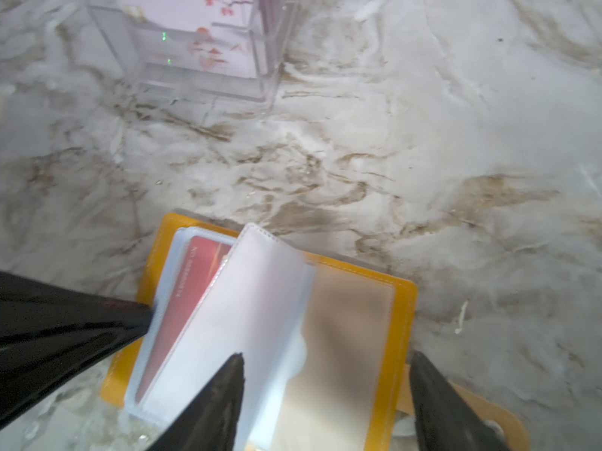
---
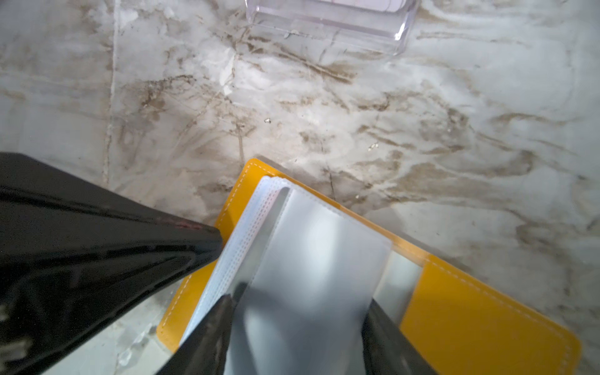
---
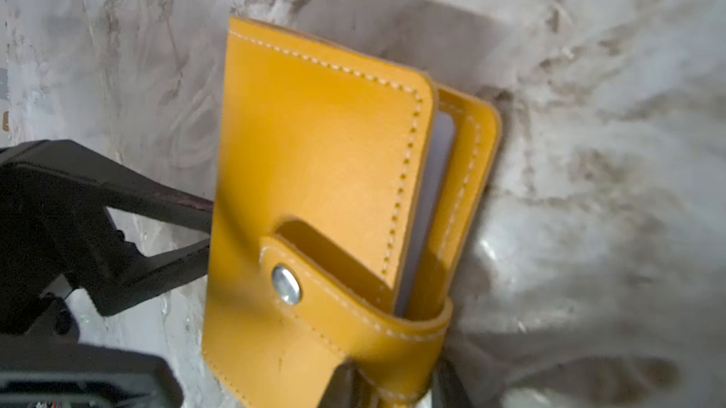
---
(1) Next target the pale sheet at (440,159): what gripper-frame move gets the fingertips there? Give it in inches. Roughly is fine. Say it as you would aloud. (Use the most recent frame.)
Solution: zero inches to the right, then two inches up, then zero inches forward
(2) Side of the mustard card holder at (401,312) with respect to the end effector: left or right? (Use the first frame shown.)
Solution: right
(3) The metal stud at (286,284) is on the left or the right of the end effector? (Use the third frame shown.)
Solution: left
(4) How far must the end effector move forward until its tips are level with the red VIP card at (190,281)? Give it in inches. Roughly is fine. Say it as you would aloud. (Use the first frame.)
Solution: two inches
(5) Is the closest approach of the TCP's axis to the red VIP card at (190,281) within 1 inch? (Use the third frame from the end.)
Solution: no
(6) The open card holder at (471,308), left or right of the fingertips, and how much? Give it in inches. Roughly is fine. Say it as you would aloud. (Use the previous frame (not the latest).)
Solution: three inches to the right
